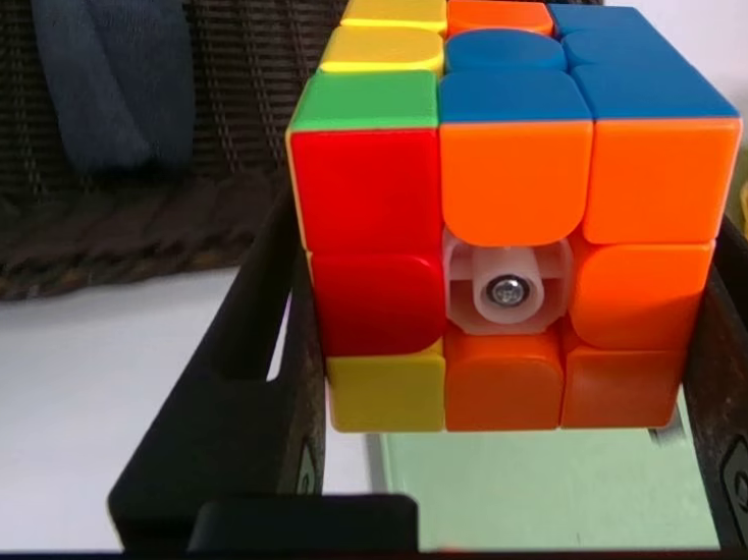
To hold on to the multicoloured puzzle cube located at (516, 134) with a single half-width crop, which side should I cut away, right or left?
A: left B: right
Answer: A
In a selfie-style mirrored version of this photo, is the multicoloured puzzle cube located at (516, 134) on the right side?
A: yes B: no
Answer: B
